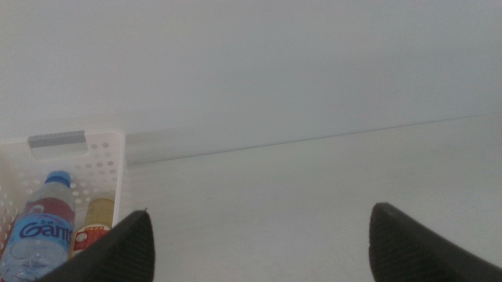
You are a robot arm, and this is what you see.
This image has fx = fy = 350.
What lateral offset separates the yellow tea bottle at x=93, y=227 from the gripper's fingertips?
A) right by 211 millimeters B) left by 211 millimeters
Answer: B)
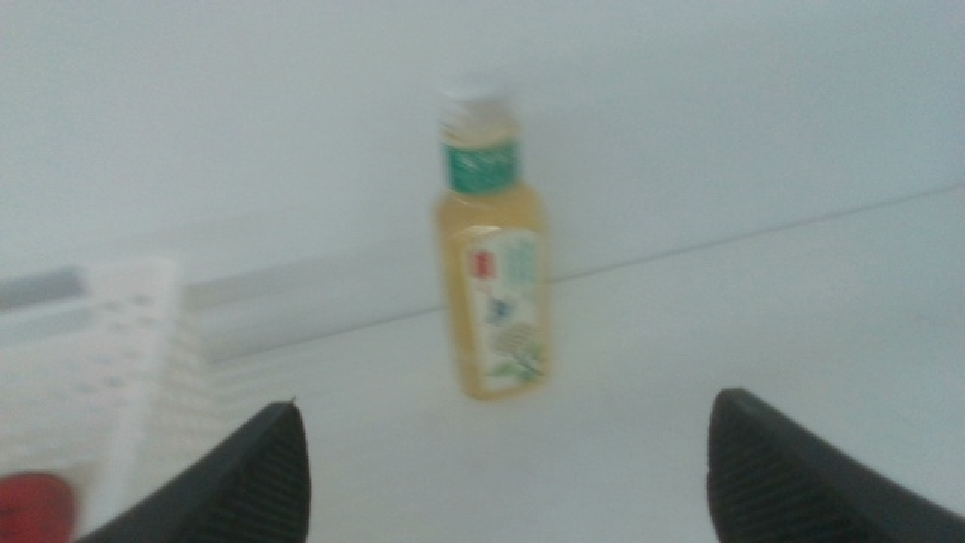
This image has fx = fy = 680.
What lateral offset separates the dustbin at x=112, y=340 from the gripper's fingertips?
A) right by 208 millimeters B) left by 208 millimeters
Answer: B)
